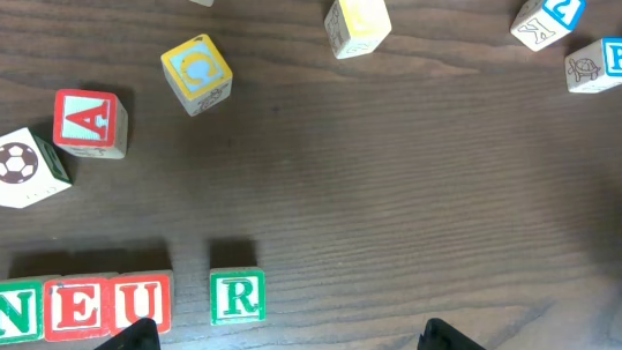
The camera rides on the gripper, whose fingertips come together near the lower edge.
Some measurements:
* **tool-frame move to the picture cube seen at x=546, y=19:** right: 186 mm, up: 77 mm and forward: 228 mm
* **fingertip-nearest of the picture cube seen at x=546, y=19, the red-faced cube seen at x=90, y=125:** red-faced cube
